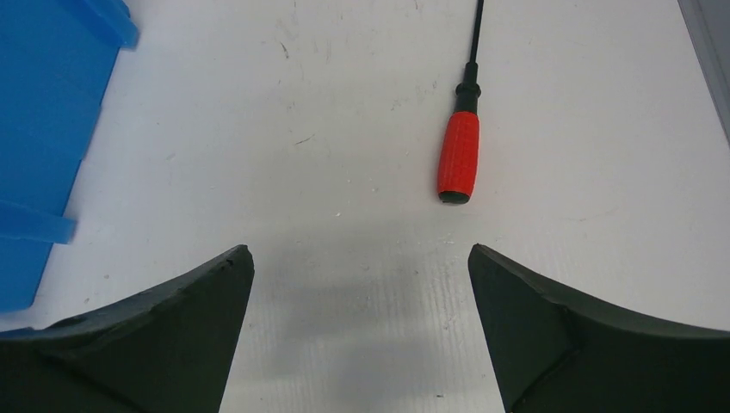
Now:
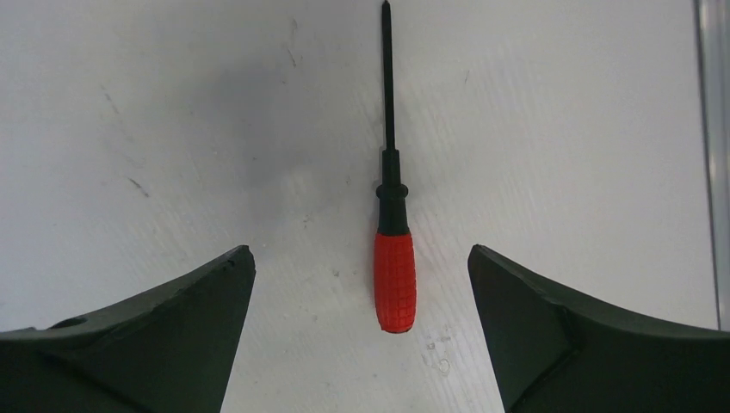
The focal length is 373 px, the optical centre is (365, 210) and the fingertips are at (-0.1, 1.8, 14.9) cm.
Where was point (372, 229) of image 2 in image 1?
[446, 119]
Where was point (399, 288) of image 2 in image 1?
[463, 158]
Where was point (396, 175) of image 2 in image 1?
[474, 77]
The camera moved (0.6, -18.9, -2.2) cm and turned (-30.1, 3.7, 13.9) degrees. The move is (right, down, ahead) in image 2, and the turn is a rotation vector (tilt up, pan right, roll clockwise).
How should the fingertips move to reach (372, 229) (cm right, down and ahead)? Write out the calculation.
In image 1: (446, 119)
Lens distortion: small
Corrected for the turn = (446, 119) rotated by (30.1, -3.7, -13.9) degrees = (383, -166)
Disparity in y = -166 - 229 = -395 px
Pixels from centre = -166 - 210 = -376 px
Depth = (focal length × move down - pixels from centre × move ahead) / disparity = (373 × (-18.9) - (-376) × (-2.2)) / (-395) = (-7049.7 - 827.2) / (-395) = -7876.9 / (-395) = 19.9 cm
Right of the camera = (x - centre x) × depth / focal length = (372 - 365) × 19.9 / 373 = 0.4 cm
Down from the camera = (y - centre y) × depth / focal length = (229 - 210) × 19.9 / 373 = 1.0 cm
From the fingertips = (right, down, depth) - fingertips = (0.4, 1.0, 19.9) - (-0.1, 1.8, 14.9) = (0.5, -0.8, 5.0) cm
If I closed now, would that point be between the fingertips? no
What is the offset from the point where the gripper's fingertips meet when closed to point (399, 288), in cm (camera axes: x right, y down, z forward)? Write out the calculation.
In image 1: (463, 158)
Lens distortion: small
Corrected for the turn = (463, 158) rotated by (30.1, -3.7, -13.9) degrees = (413, -105)
Disparity in y = -105 - 288 = -393 px
Pixels from centre = -105 - 210 = -315 px
Depth = (focal length × move down - pixels from centre × move ahead) / disparity = (373 × (-18.9) - (-315) × (-2.2)) / (-393) = (-7049.7 - 693) / (-393) = -7742.7 / (-393) = 19.7 cm
Right of the camera = (x - centre x) × depth / focal length = (399 - 365) × 19.7 / 373 = 1.8 cm
Down from the camera = (y - centre y) × depth / focal length = (288 - 210) × 19.7 / 373 = 4.1 cm
From the fingertips = (right, down, depth) - fingertips = (1.8, 4.1, 19.7) - (-0.1, 1.8, 14.9) = (1.9, 2.3, 4.8) cm
If I closed now, would that point be between the fingertips? no
